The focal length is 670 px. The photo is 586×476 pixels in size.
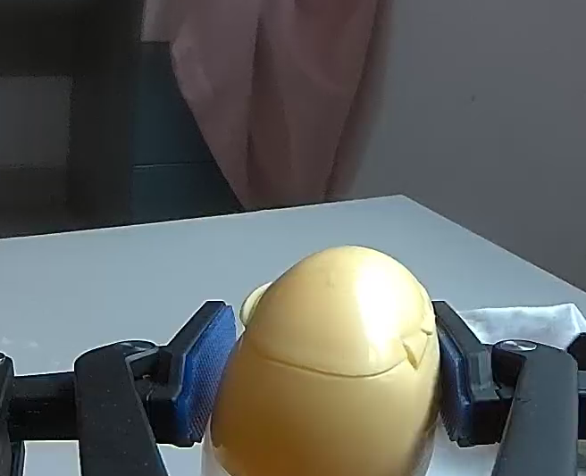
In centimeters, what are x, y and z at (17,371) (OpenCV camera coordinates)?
(-12.1, 6.1, 27.7)

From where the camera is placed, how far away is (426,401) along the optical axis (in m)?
0.110

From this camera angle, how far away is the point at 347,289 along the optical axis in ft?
0.375

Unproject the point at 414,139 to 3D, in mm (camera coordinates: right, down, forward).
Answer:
(204, -165, 1120)

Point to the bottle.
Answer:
(335, 368)

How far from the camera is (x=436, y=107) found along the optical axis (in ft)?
3.499

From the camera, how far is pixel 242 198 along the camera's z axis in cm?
123.1

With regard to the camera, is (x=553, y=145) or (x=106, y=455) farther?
(x=553, y=145)

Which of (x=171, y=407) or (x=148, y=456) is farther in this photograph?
(x=171, y=407)

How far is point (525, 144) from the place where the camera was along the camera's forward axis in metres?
0.931

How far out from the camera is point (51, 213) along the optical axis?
150.2 centimetres

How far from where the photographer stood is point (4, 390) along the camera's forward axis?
86mm

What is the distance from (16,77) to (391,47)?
86.1 centimetres

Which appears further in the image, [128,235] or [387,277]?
[128,235]

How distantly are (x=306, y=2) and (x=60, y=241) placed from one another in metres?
0.833

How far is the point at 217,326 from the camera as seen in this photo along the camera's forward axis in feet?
0.405

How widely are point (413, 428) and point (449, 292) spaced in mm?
303

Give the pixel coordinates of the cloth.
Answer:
(521, 320)

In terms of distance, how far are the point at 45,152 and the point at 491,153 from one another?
1.049 m
